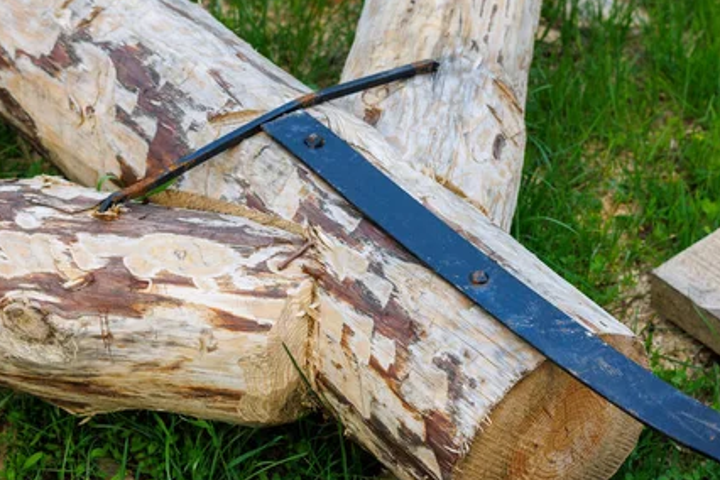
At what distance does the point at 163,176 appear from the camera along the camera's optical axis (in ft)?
8.24

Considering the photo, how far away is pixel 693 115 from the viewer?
374 centimetres

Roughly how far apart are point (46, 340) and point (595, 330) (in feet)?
3.36

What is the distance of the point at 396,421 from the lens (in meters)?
2.11

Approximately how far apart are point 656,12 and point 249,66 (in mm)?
1808

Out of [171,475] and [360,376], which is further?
[171,475]

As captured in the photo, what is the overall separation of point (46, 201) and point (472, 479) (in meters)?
1.04

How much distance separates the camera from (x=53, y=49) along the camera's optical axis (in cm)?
277

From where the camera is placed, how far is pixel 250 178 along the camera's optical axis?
249 cm

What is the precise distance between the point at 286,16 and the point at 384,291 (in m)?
2.04

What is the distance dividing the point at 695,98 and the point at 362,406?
2.02 metres

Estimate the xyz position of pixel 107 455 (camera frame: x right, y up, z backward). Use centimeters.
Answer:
(-58, -50, -273)

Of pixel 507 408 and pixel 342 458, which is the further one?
pixel 342 458

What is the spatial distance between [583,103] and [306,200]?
62.0 inches

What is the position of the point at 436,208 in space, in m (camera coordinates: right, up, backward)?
(0.15, 0.06, -2.31)

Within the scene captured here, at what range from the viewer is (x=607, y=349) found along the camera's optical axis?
6.59ft

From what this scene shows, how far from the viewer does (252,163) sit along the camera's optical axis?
98.2 inches

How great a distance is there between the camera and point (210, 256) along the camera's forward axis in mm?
2257

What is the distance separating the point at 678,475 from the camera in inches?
101

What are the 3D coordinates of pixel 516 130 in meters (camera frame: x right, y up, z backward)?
(0.36, 0.25, -2.77)

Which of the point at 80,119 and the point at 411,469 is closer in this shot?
the point at 411,469
